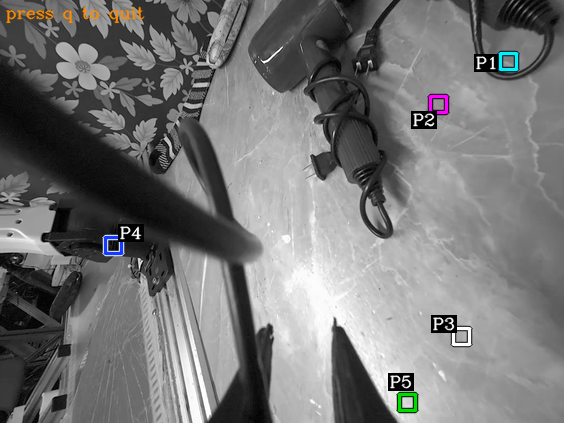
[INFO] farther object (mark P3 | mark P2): Mark P2.
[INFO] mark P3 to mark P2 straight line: 17cm.
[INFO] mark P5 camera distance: 17cm.
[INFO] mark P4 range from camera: 42cm.
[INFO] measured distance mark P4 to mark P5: 46cm.
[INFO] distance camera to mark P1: 17cm.
